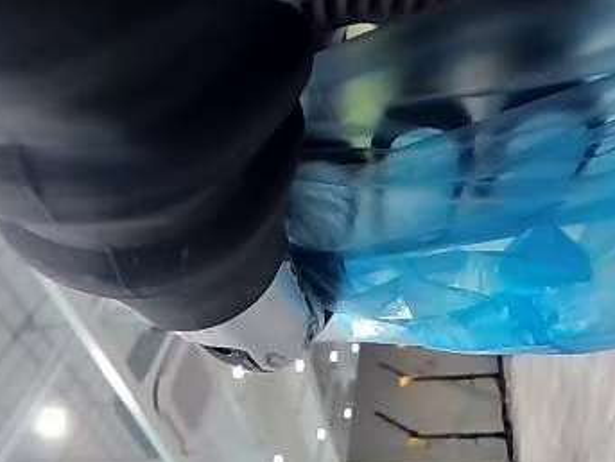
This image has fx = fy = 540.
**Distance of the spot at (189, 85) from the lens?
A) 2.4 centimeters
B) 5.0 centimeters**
B) 5.0 centimeters

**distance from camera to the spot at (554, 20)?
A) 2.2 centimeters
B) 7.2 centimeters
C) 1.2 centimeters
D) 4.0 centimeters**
B) 7.2 centimeters

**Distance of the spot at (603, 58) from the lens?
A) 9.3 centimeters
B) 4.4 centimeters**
A) 9.3 centimeters

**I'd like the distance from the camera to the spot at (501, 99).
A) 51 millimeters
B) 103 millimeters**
B) 103 millimeters

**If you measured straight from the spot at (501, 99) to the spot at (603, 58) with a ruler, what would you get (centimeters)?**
1.7 centimeters

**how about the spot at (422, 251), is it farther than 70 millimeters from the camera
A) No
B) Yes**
B) Yes

